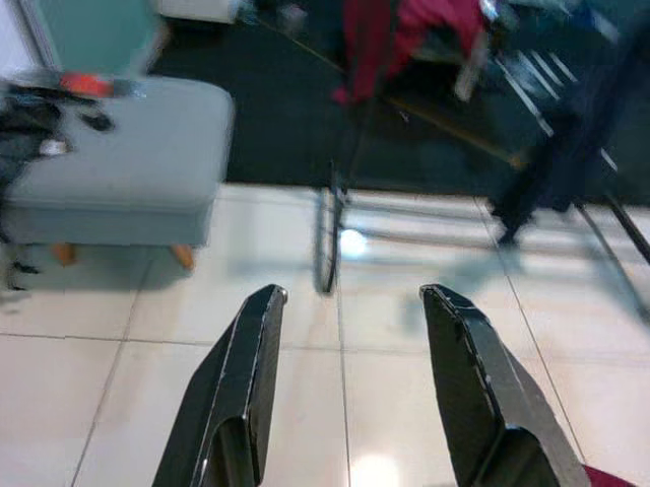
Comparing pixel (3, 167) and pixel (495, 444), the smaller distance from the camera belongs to pixel (495, 444).
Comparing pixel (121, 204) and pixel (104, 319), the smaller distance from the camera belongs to pixel (121, 204).
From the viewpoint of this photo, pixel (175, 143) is 96.8 cm away.
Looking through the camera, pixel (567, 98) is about 89.8 cm away.
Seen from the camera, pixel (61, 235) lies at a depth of 94.1 cm.
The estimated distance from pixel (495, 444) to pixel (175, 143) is 101.4 cm.
